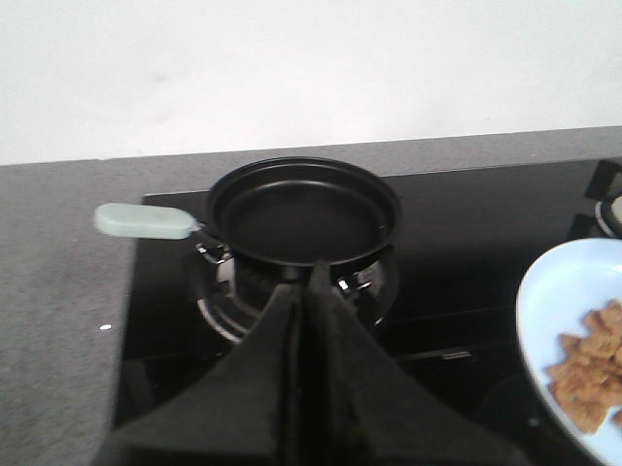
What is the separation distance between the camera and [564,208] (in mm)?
562

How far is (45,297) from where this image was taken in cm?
42.3

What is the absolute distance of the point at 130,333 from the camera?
390 mm

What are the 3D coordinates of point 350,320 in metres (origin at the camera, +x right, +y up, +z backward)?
(0.008, -0.022, -0.096)

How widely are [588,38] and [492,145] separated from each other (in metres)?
0.191

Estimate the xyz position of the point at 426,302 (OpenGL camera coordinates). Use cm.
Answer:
(10.2, -8.1, -42.6)

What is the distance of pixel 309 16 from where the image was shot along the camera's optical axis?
0.574 meters

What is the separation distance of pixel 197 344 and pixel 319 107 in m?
0.376

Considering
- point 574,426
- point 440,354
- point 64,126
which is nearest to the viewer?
point 574,426

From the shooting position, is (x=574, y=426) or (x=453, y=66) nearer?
(x=574, y=426)

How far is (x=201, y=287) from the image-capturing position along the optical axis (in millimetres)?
391

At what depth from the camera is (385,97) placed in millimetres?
659

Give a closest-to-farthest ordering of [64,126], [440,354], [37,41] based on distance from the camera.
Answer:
[440,354] → [37,41] → [64,126]

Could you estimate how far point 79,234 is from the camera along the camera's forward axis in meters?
0.498

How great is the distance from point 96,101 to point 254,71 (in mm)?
194

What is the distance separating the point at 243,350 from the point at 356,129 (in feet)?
2.018

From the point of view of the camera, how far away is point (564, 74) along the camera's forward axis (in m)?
0.697

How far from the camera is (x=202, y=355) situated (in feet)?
1.220

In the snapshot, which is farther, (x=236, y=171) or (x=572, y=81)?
(x=572, y=81)

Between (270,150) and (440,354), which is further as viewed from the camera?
(270,150)

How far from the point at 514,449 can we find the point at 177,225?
0.299 m

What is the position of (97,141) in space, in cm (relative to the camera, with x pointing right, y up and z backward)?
(-27.3, 9.0, -61.1)

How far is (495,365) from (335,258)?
0.148 m
